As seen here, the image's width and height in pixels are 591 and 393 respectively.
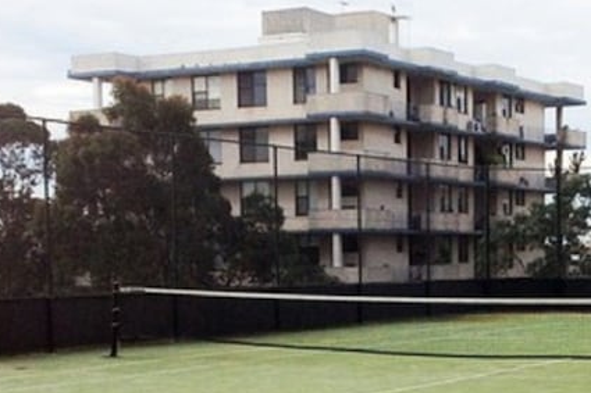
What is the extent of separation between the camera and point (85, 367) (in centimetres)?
2054

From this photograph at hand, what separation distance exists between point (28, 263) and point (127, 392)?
12965mm

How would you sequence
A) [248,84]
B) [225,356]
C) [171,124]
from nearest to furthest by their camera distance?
[225,356], [171,124], [248,84]

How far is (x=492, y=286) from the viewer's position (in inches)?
1459

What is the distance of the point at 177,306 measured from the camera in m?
26.8

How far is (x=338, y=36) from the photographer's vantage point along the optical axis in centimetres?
6208

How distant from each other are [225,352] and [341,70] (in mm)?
40692

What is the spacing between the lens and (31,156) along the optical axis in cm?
3346

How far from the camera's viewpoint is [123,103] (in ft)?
148

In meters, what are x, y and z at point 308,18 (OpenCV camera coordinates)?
(0.67, -9.10, 68.11)

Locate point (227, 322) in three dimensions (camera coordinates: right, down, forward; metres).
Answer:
(-1.41, 2.64, 27.66)

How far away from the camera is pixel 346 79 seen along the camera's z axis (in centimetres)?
6290

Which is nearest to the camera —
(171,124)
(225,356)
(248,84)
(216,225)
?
(225,356)

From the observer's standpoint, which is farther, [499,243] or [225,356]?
[499,243]

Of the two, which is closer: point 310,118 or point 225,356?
point 225,356

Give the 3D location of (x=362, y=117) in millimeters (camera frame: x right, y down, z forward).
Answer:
(3124, -3694, 61720)

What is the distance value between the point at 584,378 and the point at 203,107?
5017 centimetres

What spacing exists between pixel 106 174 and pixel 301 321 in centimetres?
925

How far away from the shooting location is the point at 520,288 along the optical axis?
37.6 m

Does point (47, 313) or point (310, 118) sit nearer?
point (47, 313)

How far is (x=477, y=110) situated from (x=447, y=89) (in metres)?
5.05

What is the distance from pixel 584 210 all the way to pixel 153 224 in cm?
1831

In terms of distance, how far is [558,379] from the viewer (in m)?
17.1
